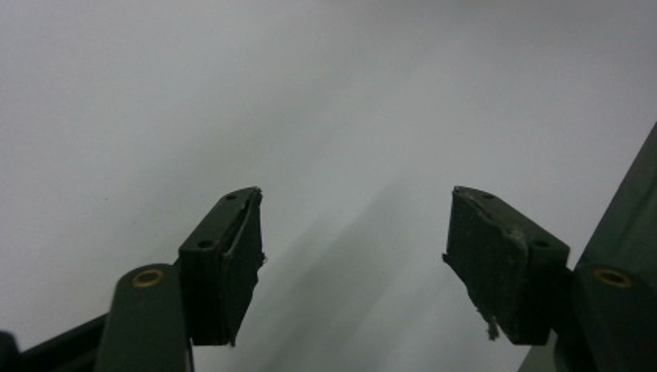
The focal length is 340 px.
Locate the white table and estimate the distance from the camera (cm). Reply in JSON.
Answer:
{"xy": [233, 93], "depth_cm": 16.2}

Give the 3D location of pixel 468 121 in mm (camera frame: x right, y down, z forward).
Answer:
(66, -31, 159)

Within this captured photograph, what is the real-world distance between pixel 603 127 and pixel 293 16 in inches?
6.58

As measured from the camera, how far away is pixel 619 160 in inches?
6.02

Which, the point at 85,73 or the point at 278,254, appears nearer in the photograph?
the point at 278,254

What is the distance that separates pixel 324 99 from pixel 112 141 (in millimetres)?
98

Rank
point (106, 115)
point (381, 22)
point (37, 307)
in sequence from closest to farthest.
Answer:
point (37, 307), point (106, 115), point (381, 22)

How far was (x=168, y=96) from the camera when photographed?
16.1cm

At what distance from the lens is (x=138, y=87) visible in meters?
0.162

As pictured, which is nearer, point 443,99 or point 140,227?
point 140,227

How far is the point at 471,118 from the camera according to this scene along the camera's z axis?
6.28 inches

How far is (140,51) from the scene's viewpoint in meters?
0.172

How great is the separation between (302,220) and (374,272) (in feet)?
0.114

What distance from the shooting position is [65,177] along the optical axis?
142mm

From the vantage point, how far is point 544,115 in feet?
0.531

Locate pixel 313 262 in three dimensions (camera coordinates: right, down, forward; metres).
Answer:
(-0.006, 0.030, 0.131)

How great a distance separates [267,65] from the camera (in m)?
0.170

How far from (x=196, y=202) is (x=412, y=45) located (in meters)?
0.135
